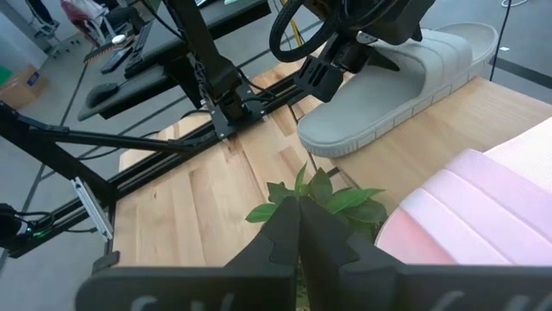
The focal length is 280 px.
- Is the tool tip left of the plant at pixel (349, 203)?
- Yes
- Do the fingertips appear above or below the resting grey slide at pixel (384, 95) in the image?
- Below
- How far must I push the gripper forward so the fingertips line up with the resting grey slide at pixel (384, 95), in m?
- 0.226 m
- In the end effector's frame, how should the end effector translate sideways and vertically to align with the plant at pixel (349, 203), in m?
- 0.055 m right / 0.065 m down
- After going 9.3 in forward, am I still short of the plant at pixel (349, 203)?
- No
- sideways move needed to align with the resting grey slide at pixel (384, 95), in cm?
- 11.5 cm right
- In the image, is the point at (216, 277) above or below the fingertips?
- Below
